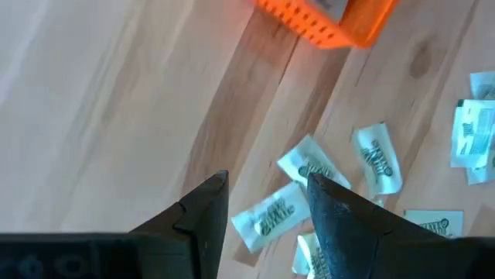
- In the real world, how long is the pale sweetener packet @ 372,142? (in centimeters) Format: JSON
- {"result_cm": 6.2}
- Which sits closer to the camera, the bright-orange plastic bin @ 351,36 or the pale sweetener packet @ 372,142, in this frame? Format: JSON
- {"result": "bright-orange plastic bin"}
- How wide should I open the fingers to get around the pale sweetener packet @ 372,142? (in centimeters) Format: JSON
- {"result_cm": 3.1}
- Tell me how far it is between the pale sweetener packet @ 372,142 and the white packet @ 264,222. (in centimeters) Format: JSON
- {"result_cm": 11.6}
